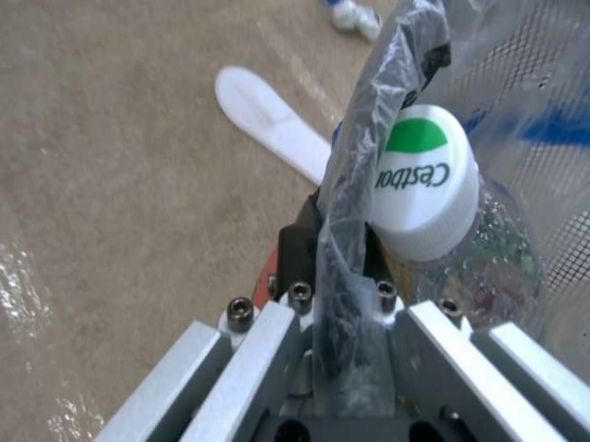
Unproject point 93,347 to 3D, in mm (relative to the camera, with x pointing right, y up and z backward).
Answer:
(-243, -116, -359)

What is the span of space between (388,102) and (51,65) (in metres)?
0.604

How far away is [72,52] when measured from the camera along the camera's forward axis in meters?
0.515

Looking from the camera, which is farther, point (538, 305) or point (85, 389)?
point (85, 389)

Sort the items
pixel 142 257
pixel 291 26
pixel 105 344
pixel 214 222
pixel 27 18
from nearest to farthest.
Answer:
pixel 105 344 < pixel 142 257 < pixel 214 222 < pixel 27 18 < pixel 291 26

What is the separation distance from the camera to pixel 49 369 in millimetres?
339

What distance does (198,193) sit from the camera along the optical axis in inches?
18.83

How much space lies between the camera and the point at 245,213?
488mm

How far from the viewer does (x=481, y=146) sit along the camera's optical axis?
7.21 inches

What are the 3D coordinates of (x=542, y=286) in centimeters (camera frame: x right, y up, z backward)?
(15.2, -3.0, -18.2)

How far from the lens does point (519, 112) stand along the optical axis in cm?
16.9

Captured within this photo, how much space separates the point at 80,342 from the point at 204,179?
237mm

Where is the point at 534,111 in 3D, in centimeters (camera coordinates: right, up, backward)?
(13.4, 4.6, -16.6)

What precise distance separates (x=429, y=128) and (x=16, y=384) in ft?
1.464

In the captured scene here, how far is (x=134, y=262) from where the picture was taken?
41.0 centimetres

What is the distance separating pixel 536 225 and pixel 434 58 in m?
0.117

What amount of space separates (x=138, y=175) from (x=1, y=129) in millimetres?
191

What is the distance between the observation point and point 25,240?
382 millimetres

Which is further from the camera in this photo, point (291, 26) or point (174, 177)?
point (291, 26)

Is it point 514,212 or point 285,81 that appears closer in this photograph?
point 514,212

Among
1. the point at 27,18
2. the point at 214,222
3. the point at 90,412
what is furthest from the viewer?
the point at 27,18

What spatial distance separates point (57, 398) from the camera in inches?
13.04

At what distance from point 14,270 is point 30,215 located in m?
0.059
